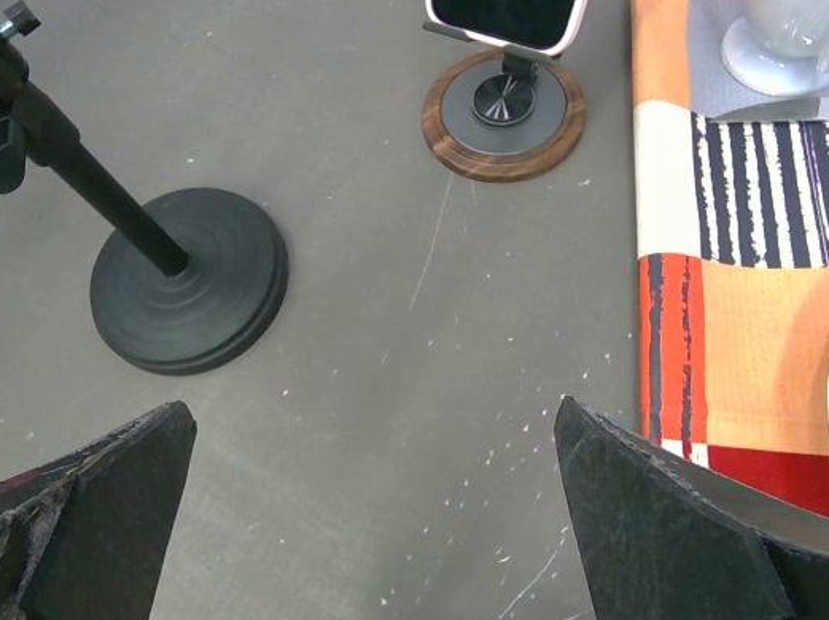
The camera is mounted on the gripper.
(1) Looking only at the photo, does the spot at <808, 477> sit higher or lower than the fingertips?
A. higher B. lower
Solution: B
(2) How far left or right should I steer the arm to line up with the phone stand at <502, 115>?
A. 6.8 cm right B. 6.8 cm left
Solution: A
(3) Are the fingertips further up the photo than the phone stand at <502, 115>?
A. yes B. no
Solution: B
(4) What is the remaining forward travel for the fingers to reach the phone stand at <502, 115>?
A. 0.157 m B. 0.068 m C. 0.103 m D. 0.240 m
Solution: D
